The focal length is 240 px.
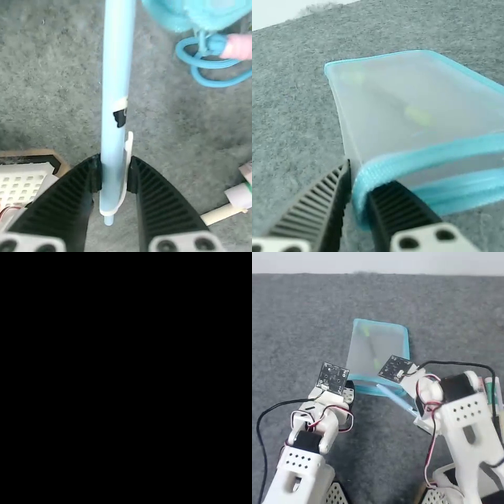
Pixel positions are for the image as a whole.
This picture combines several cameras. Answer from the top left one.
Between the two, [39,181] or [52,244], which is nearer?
[52,244]

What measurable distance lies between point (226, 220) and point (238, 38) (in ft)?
0.64

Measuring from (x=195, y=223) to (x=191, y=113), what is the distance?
141 mm

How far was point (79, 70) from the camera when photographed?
7.86 inches

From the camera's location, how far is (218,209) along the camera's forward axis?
25.3 centimetres

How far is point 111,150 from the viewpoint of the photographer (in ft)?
0.40

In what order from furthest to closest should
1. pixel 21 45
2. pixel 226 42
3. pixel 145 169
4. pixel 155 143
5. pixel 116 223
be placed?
pixel 116 223
pixel 155 143
pixel 21 45
pixel 226 42
pixel 145 169

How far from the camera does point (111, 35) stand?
0.10 metres

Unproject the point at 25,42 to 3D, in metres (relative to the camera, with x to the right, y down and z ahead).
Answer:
(-0.080, -0.067, 0.192)

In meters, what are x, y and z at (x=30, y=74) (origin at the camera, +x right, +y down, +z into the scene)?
(-0.080, -0.043, 0.202)

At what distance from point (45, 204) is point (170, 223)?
0.157 feet

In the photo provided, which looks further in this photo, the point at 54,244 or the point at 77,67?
the point at 77,67

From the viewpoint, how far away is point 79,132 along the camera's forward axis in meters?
0.22

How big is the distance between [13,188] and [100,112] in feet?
0.35

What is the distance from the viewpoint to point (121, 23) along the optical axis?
0.312 ft

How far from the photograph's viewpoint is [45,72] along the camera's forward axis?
0.658ft

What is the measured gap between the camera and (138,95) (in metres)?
0.21
